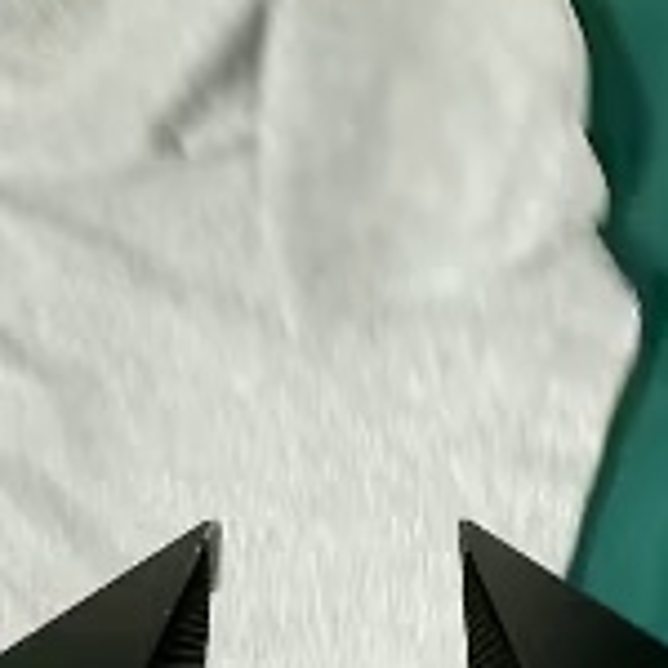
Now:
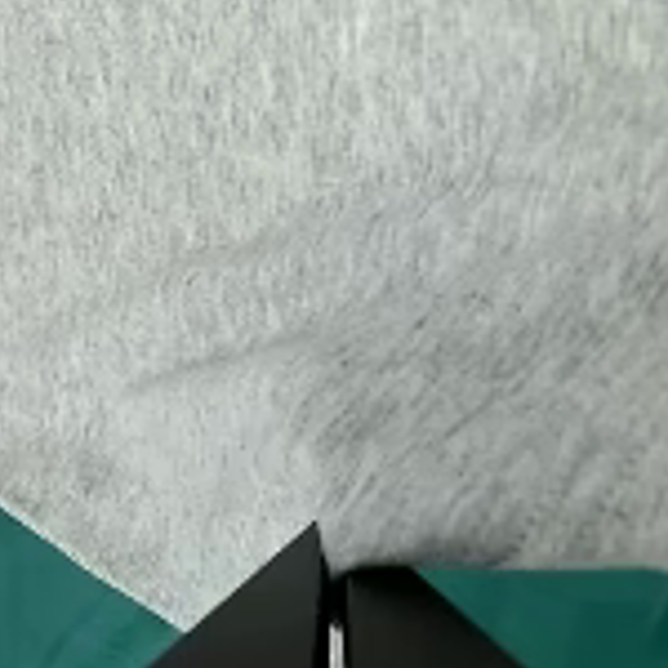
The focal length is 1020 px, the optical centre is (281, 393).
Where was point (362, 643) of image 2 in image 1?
on the gripper
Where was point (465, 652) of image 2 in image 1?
on the gripper
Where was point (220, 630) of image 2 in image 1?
on the gripper
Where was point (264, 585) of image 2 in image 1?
on the gripper
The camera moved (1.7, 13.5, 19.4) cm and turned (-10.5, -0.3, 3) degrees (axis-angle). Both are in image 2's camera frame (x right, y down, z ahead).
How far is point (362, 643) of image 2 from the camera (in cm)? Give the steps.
Match in image 1: it moves with the camera, so can't triangulate
Depth by eye ≈ 12.4 cm
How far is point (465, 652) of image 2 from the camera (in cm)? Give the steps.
Match in image 1: it moves with the camera, so can't triangulate
Depth by eye ≈ 11.7 cm
